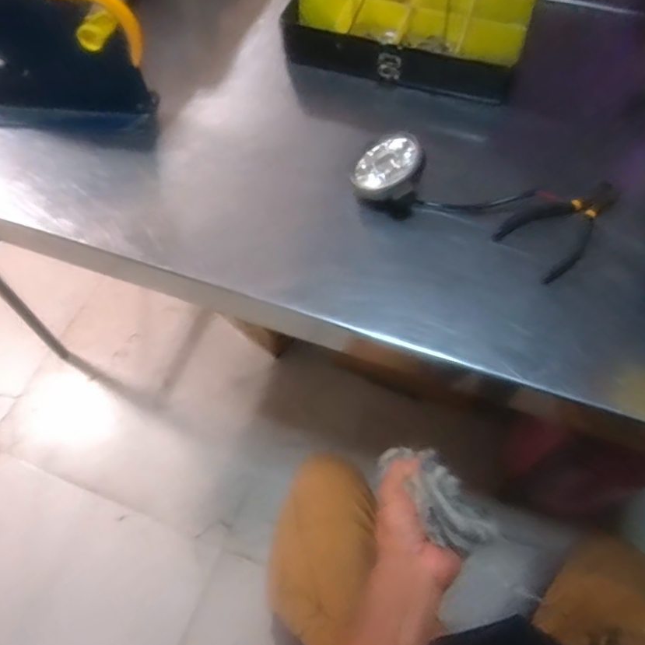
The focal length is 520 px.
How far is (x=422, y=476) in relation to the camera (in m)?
0.473

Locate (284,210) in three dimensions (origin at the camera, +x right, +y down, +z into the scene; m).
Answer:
(-0.042, -0.124, 0.574)

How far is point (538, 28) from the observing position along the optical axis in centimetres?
69.3

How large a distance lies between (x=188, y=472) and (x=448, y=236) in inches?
32.87

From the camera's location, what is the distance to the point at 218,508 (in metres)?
1.111

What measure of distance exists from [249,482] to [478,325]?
0.783m

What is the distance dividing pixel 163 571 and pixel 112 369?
48.8 centimetres

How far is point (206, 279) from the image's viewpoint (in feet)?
1.668

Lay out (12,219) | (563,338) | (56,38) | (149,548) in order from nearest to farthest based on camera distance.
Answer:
1. (563,338)
2. (12,219)
3. (56,38)
4. (149,548)

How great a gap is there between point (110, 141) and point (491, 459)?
949 millimetres

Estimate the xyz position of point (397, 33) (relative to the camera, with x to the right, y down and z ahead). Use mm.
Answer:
(94, -363, 654)

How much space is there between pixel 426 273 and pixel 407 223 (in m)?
0.064

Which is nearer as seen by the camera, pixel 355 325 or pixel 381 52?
pixel 355 325

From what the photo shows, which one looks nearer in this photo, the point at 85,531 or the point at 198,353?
the point at 85,531

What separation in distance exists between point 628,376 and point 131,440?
39.17 inches

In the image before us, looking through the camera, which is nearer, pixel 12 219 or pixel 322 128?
pixel 12 219

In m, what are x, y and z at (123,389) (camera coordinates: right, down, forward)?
(-0.464, 0.156, 1.216)

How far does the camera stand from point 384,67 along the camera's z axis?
25.13 inches

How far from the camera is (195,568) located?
1052mm

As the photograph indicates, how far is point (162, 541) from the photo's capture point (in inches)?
42.35

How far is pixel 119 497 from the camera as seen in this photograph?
1.116 metres

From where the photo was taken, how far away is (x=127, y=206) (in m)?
0.564

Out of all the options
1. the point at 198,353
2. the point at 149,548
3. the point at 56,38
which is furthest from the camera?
the point at 198,353
